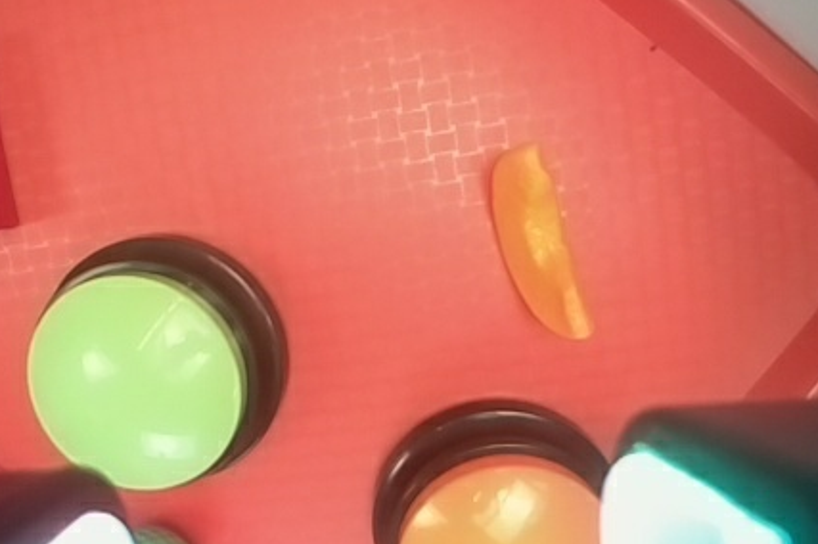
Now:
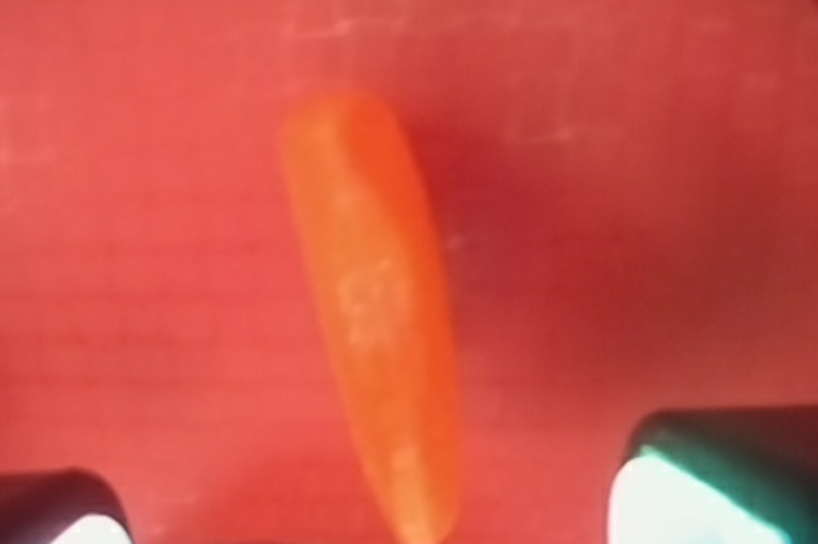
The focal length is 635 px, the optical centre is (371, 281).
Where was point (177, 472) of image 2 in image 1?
[421, 370]
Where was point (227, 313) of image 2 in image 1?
[441, 278]
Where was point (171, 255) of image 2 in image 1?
[412, 253]
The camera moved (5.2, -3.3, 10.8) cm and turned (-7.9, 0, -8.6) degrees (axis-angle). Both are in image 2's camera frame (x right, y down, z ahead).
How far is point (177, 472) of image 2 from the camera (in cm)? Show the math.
Same point in image 1: (421, 370)
Lens distortion: small
With the camera's turn undone = (421, 370) rotated by (7.9, 0, 8.6) degrees = (413, 289)
Disparity in x = 413 − 177 = 236 px
Pixels from centre = 413 − 371 = 42 px
Depth = (focal length × move right − pixels from centre × move ahead) ÷ disparity = (635 × 5.2 − 42 × 10.8) ÷ 236 = (3302 − 453.6) ÷ 236 = 2848.4 ÷ 236 = 12.1 cm
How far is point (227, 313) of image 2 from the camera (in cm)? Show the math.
Same point in image 1: (441, 278)
Lens distortion: small
With the camera's turn undone = (441, 278) rotated by (7.9, 0, 8.6) degrees = (448, 201)
Disparity in x = 448 − 227 = 221 px
Pixels from centre = 448 − 371 = 77 px
Depth = (focal length × move right − pixels from centre × move ahead) ÷ disparity = (635 × 5.2 − 77 × 10.8) ÷ 221 = (3302 − 831.6) ÷ 221 = 2470.4 ÷ 221 = 11.2 cm
